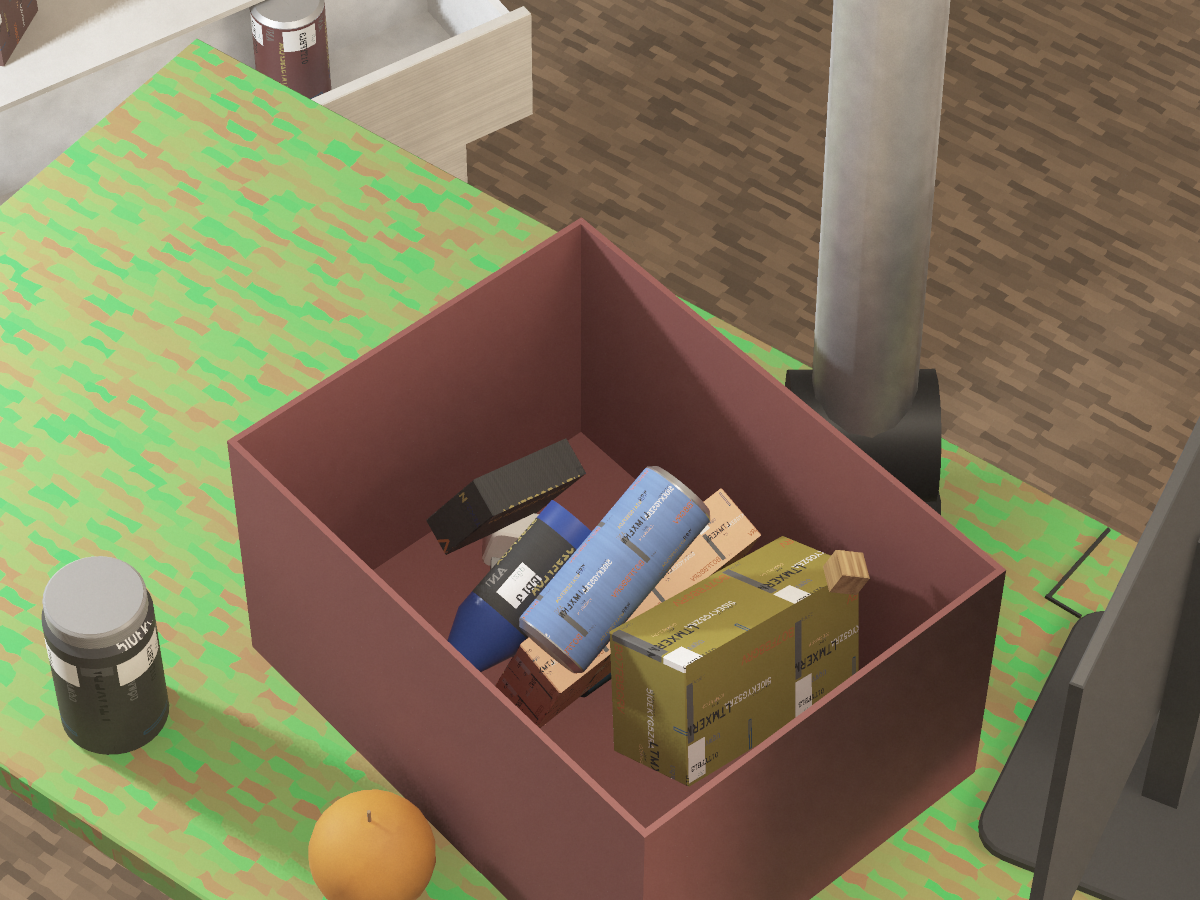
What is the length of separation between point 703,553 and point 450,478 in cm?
23.9

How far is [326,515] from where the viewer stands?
7.551 ft

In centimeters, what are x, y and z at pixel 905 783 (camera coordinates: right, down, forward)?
(19.8, 21.6, 221.0)

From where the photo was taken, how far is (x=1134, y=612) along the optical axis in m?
1.896

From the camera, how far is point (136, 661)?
2.218 m

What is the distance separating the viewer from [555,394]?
2.411 metres

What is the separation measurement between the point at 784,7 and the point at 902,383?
177.0cm

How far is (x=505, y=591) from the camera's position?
2175 millimetres

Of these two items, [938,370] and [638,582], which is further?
[938,370]

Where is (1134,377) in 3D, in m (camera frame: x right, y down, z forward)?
(0.565, -0.077, 3.609)

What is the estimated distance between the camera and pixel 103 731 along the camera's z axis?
226.0 cm

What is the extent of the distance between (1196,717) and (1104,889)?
0.132 metres

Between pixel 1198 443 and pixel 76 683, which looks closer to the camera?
pixel 1198 443

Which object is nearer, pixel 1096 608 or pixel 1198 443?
pixel 1198 443

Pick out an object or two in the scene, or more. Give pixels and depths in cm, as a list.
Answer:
- jar (105, 655): 219.8 cm
- hex key (1070, 573): 238.6 cm

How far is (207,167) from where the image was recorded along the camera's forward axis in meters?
2.641

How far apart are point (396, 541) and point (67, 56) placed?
0.759 metres

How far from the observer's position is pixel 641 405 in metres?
2.371
